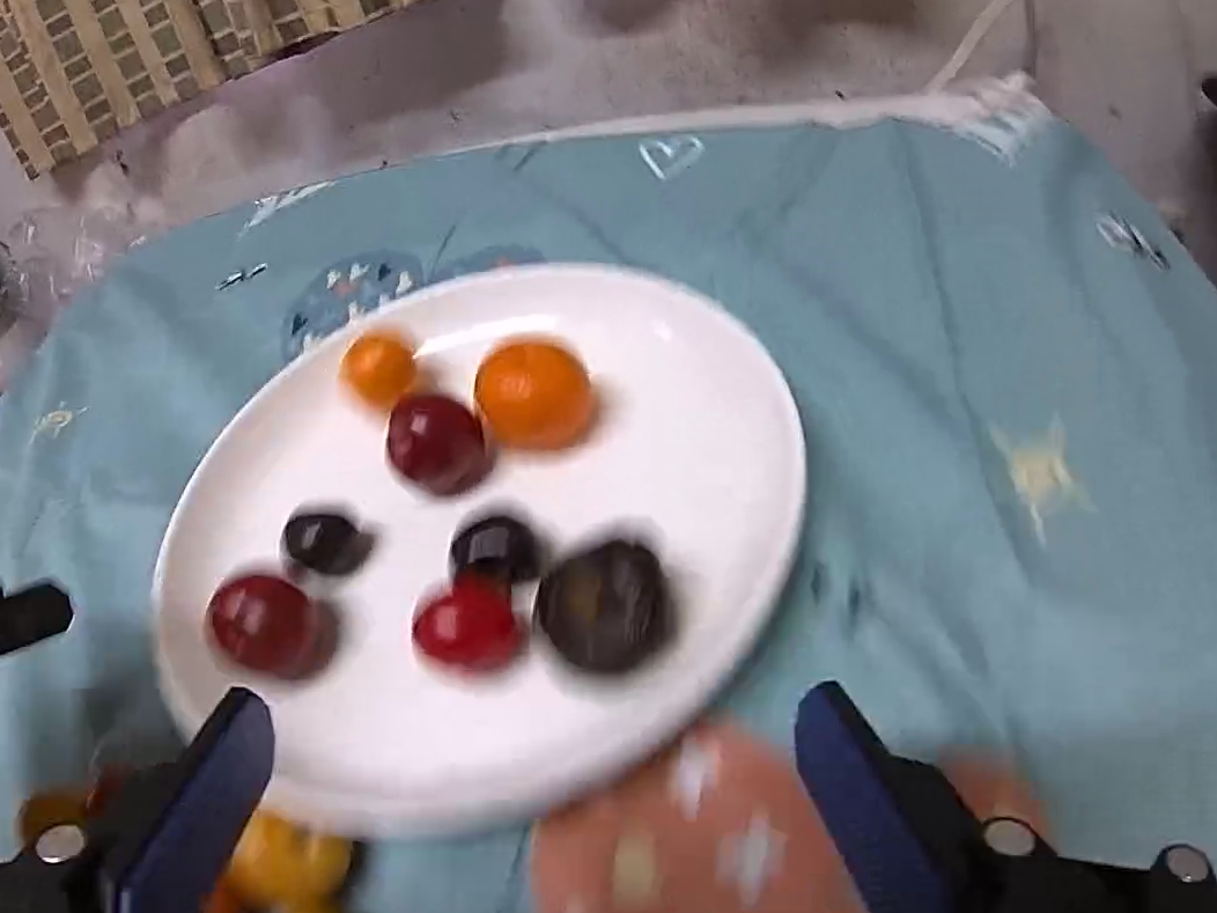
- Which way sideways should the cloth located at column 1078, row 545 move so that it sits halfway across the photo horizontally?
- Left
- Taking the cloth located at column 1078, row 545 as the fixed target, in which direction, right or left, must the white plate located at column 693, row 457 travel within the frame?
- Right
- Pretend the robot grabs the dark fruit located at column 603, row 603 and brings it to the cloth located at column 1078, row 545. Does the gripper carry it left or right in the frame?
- Right
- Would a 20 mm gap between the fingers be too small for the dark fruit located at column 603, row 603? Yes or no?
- Yes
